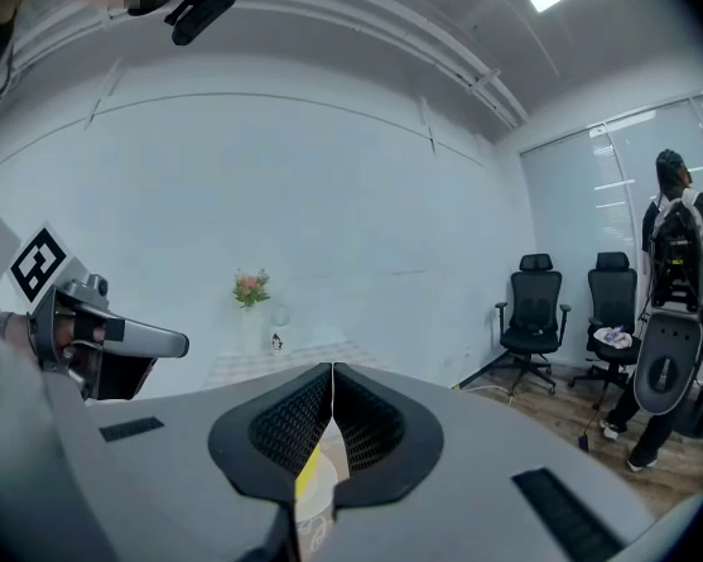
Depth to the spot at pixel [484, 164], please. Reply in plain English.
That's 1.63 metres.
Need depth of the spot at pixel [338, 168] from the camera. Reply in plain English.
I'd estimate 0.97 metres.
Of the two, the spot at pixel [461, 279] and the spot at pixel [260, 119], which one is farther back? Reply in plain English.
The spot at pixel [461, 279], I'd say.
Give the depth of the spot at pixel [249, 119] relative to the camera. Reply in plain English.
I'd estimate 0.74 metres.
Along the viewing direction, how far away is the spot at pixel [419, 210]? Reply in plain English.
1.21 metres, roughly.
